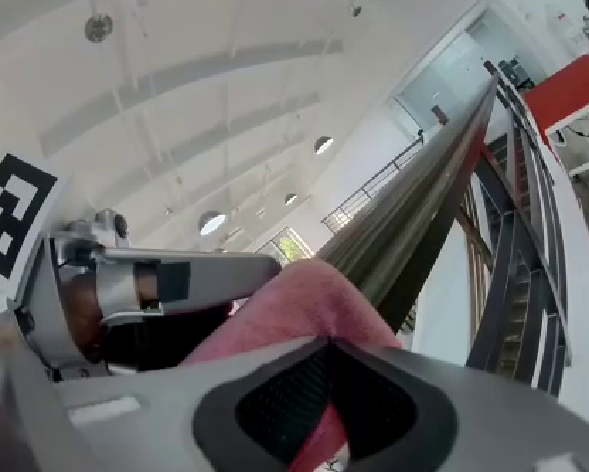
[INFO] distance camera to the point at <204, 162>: 3.68 meters
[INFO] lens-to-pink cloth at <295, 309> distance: 0.11 meters
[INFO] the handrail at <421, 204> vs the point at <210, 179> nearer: the handrail at <421, 204>
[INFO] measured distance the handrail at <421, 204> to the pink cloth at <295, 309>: 0.12 meters
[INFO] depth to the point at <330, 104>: 4.53 meters
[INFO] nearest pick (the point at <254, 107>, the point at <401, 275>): the point at <401, 275>
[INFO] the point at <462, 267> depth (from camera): 2.00 meters
